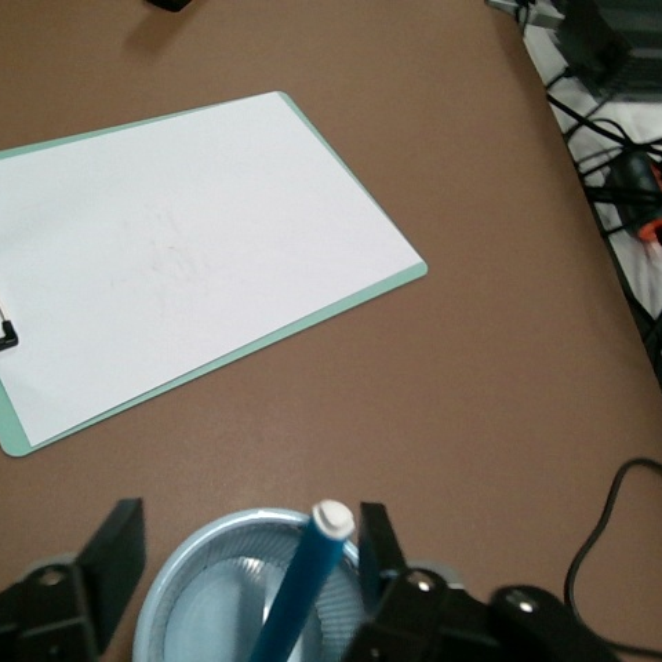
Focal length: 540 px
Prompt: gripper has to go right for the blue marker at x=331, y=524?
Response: yes

